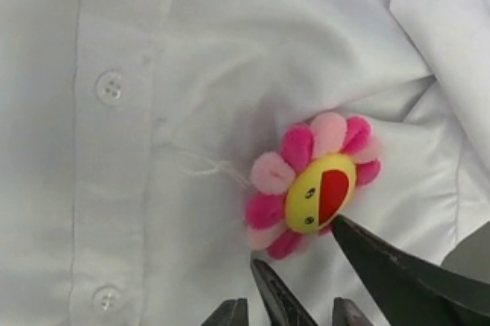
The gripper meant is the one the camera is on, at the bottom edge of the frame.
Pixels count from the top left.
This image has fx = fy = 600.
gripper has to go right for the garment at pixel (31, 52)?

No

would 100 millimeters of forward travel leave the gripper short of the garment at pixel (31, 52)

No

